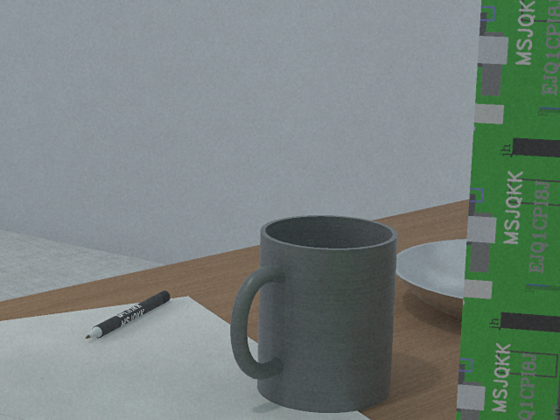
what is distance of the point at (399, 342) to the camera
(Unit: centimetres) Round it. Tell me briefly.

Close to 88 cm.

The pen seen at (129, 315) — depth? (Unit: centimetres) Round it. Tell me briefly.

It's 90 cm away.

Find the depth of the mug seen at (320, 313). (Unit: centimetres) Round it. Tell me briefly.

Looks like 74 cm.

